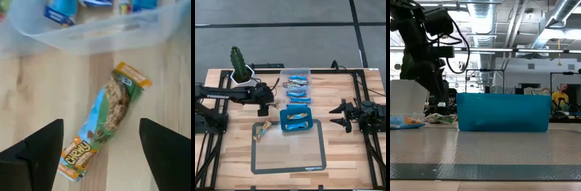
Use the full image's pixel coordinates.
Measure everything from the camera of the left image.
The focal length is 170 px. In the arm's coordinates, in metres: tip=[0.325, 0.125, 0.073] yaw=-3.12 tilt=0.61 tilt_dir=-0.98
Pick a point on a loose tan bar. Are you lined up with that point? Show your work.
Loose tan bar: pixel (103, 121)
Going straight down, the gripper lands at: (123, 125)
Offset right in the picture ≈ -0.017 m
Offset up in the picture ≈ 0.004 m
Picture right, in the arm's axes = (cos(yaw), sin(yaw)) = (cos(-3.12), sin(-3.12)) = (-1.000, -0.022)
Picture up, in the arm's axes = (-sin(yaw), cos(yaw)) = (0.022, -1.000)
Move = offset right · picture right + offset up · picture up = -0.017 · (-1.000, -0.022) + 0.004 · (0.022, -1.000) = (0.017, -0.004) m
New position = tip + move = (0.325, 0.125) + (0.017, -0.004) = (0.342, 0.121) m
Distance to move = √(0.017² + (-0.004)²) = 0.017 m
Lined up (within 0.02 m)? 0.017 < 0.02, so yes
